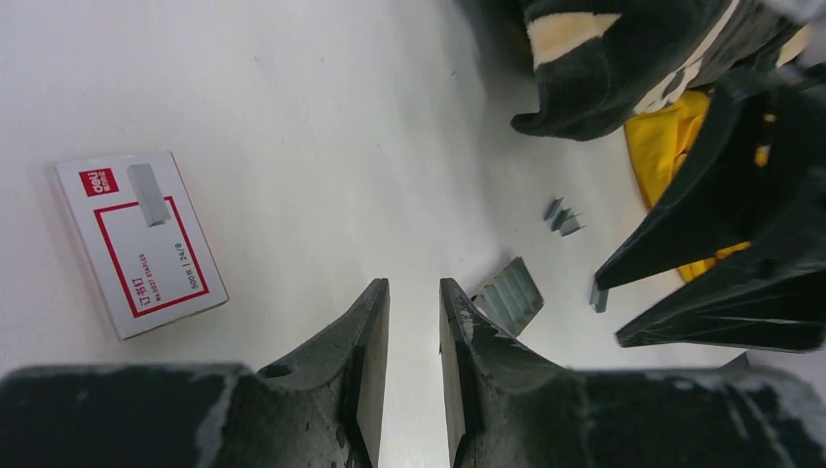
Length of the small box (longest side) (mm)? No need to be exact. Answer: 68 mm
